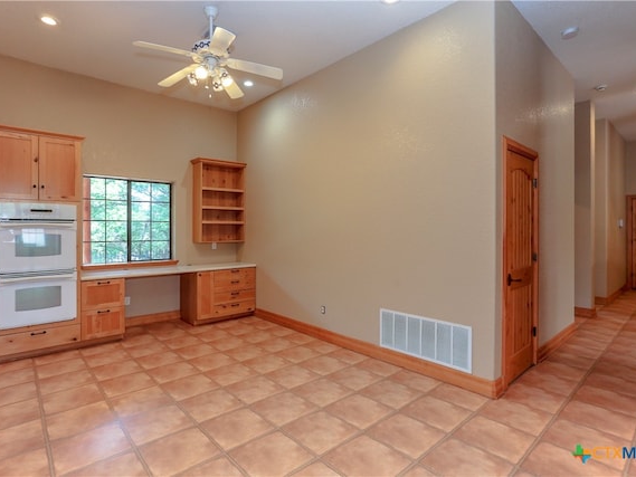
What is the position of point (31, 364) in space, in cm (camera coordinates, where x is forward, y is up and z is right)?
(358, -131, -297)

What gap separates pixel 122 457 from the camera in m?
2.13

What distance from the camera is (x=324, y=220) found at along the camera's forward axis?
4.50m

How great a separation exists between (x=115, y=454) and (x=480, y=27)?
13.7ft

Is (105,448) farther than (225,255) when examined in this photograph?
No

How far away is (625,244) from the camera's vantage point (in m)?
8.13

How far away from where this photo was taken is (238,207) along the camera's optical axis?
5.94 metres

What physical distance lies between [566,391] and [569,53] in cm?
369

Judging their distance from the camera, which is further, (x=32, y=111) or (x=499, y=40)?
(x=32, y=111)

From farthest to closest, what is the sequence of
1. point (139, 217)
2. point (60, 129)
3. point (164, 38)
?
1. point (139, 217)
2. point (60, 129)
3. point (164, 38)

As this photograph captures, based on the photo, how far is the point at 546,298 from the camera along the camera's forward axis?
4020mm

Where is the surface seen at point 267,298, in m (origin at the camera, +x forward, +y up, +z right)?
(5.44, -0.94, -0.79)

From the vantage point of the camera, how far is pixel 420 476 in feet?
6.61

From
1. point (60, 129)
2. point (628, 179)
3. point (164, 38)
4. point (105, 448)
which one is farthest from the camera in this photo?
point (628, 179)

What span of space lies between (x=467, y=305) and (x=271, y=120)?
387 cm

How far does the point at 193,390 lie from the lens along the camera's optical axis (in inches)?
119

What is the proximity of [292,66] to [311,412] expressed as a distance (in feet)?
12.9

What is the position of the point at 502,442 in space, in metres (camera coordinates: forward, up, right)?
(2.33, -1.34, 1.20)

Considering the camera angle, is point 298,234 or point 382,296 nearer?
point 382,296

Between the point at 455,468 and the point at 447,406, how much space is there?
2.52 feet

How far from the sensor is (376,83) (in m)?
3.85

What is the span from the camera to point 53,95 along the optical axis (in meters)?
4.36

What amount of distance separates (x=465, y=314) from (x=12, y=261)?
14.8 ft
